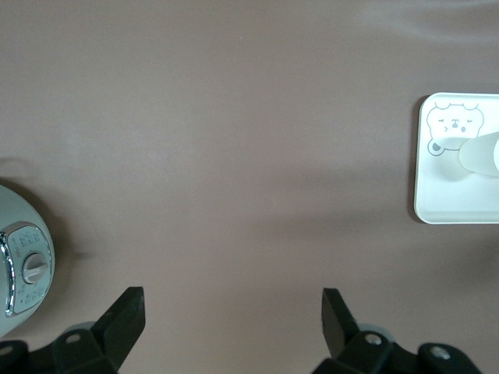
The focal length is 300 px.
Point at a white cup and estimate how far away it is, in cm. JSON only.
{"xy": [479, 152], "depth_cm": 48.2}
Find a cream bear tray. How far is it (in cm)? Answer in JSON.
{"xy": [458, 140], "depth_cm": 51.6}
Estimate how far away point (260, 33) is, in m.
0.479
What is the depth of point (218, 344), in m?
0.522
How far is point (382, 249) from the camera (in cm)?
52.7
